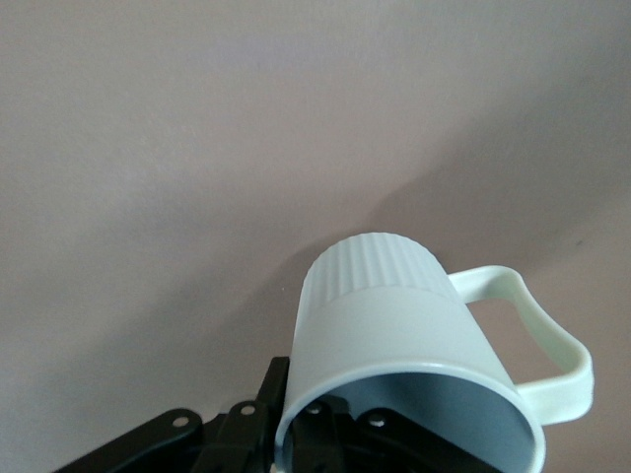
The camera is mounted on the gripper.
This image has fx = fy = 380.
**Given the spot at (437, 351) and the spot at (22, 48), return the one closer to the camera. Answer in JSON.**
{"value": "spot at (437, 351)"}

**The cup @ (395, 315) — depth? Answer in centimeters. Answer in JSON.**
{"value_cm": 13}

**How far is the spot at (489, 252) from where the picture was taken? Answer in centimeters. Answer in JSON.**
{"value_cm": 25}

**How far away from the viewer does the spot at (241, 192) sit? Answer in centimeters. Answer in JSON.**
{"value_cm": 24}

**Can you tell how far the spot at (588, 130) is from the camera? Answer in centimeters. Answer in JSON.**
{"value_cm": 23}

